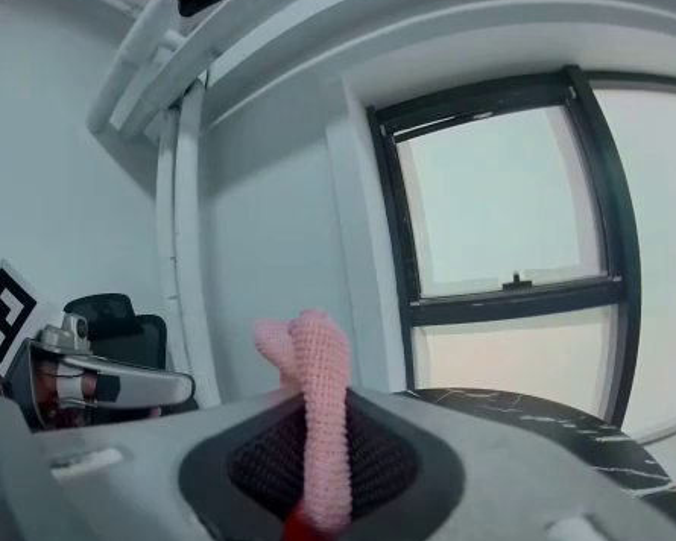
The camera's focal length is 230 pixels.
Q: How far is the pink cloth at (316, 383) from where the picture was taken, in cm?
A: ~9.3 centimetres
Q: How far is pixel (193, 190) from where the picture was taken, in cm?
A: ~75.8 centimetres
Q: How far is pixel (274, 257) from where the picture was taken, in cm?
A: ~81.8 centimetres
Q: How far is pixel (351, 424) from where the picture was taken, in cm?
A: ~8.6 centimetres
